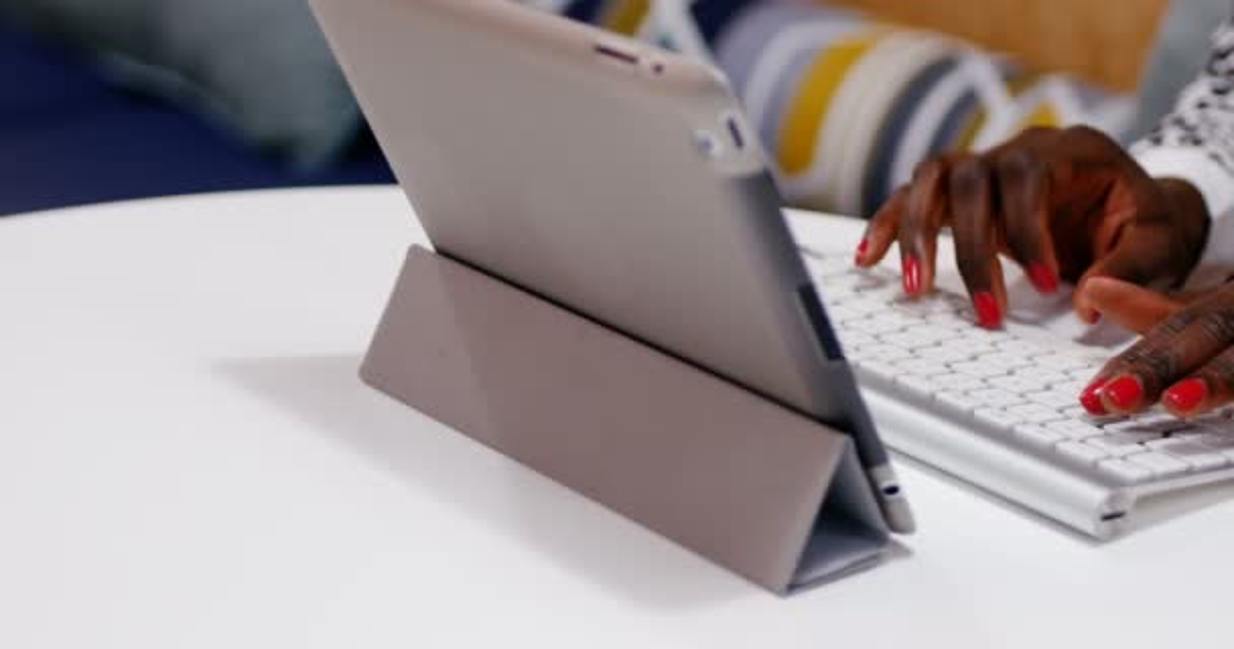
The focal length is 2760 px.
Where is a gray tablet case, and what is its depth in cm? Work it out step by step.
Pixel: (626, 426)
Opposite edges: (386, 309), (881, 548)
Apparent size = √((881 − 386)² + (548 − 309)²) = 550 px
True size ≈ 19.0 cm
Distance = focal length × true size / apparent size = 2760 × 19.0 / 550 = 95.3 cm
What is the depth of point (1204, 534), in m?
0.960
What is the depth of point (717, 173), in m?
0.849
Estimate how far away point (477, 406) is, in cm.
101.1
